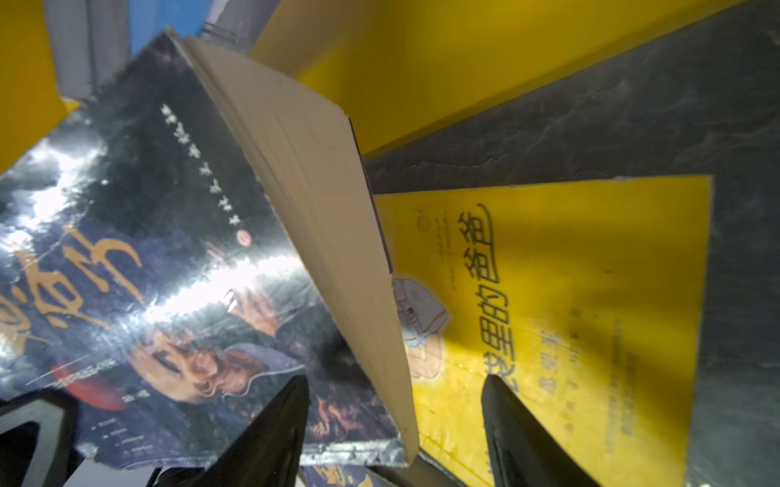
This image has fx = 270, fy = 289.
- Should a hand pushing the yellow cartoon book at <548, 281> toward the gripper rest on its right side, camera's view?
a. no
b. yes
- b
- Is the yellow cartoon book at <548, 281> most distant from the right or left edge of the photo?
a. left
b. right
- a
